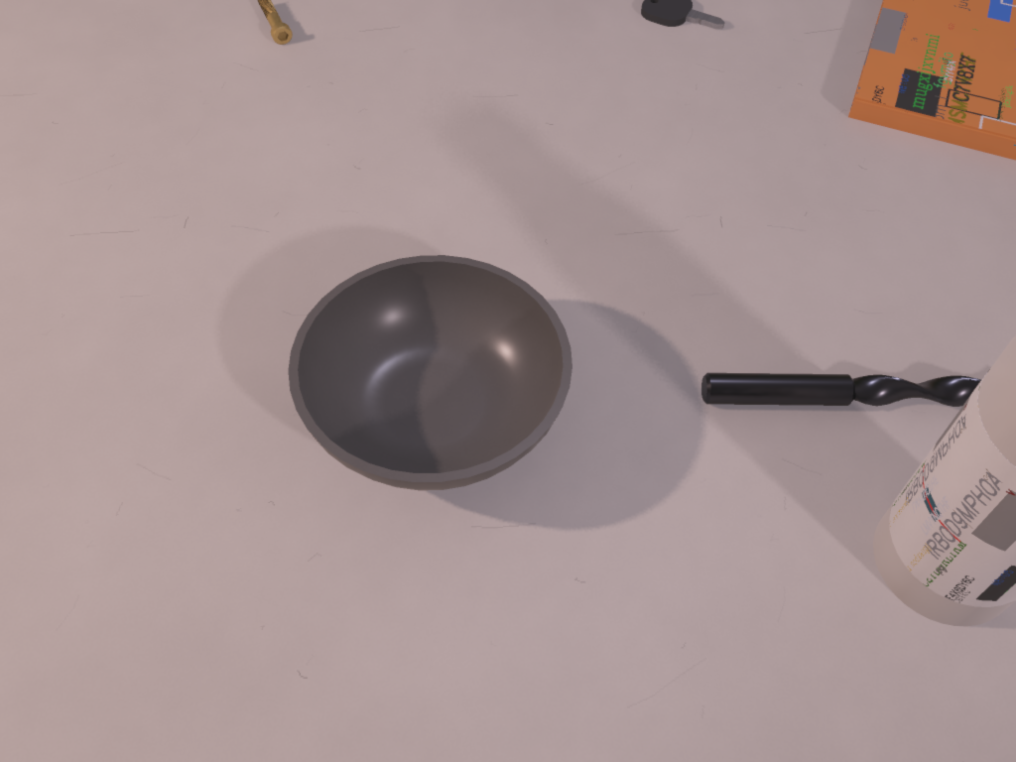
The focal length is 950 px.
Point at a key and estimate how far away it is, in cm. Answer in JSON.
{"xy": [677, 14], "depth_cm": 45.5}
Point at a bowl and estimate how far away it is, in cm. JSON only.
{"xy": [430, 371], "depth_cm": 32.9}
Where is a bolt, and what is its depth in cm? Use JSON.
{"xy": [276, 23], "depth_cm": 43.9}
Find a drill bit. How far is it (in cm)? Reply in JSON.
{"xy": [829, 389], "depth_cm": 32.0}
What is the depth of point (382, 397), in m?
0.322
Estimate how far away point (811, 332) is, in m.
0.347
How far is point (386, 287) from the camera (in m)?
0.328
